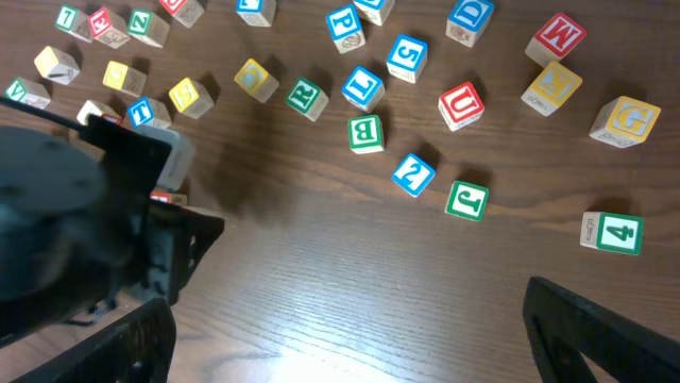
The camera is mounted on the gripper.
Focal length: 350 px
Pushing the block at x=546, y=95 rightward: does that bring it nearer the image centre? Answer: no
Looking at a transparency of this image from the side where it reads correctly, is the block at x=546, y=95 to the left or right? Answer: right
